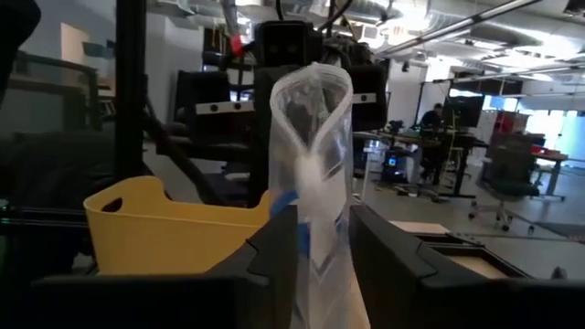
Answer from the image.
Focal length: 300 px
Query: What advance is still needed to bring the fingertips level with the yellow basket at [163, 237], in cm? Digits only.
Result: 21.2
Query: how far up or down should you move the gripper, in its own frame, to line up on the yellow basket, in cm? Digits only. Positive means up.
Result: -15.3
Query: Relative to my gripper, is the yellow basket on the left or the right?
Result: left
